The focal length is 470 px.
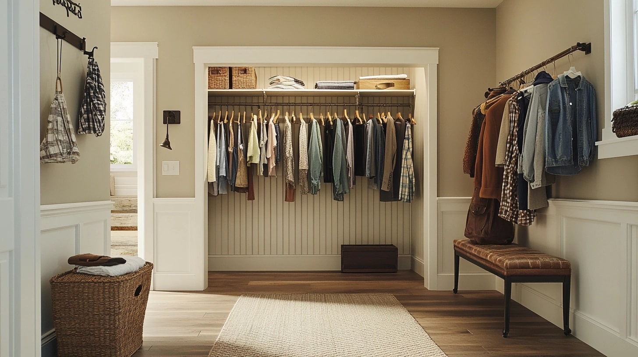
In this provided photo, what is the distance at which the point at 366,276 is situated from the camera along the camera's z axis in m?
4.83

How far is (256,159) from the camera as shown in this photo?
4.73m

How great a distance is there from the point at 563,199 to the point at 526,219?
0.26m

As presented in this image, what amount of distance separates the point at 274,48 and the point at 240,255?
90.3 inches

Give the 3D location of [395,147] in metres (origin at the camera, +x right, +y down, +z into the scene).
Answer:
(0.78, -0.31, 4.74)

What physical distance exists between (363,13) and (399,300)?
8.48 feet

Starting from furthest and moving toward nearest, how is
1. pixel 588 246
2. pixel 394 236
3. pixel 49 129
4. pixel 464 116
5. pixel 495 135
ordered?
pixel 394 236 > pixel 464 116 > pixel 495 135 > pixel 588 246 > pixel 49 129

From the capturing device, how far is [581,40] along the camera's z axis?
2.91m

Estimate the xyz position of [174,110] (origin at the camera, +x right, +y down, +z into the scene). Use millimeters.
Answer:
(-1314, -620, 4258)

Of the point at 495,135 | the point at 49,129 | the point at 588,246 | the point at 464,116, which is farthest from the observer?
the point at 464,116

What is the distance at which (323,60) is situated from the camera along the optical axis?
4.26m

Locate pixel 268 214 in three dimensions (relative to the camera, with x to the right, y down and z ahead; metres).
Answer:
(-0.57, 0.40, 5.24)

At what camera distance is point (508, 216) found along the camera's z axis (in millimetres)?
3199

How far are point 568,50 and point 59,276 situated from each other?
126 inches

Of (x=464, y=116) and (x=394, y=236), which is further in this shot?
(x=394, y=236)

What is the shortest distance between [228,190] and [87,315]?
8.88 feet

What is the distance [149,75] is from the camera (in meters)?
4.24

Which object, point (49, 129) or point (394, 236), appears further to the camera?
point (394, 236)

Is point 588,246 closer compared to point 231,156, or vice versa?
point 588,246

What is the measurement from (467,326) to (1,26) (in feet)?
9.82

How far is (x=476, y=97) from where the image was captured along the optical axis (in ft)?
14.2

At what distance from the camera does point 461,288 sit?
14.0 ft

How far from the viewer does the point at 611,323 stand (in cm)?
259
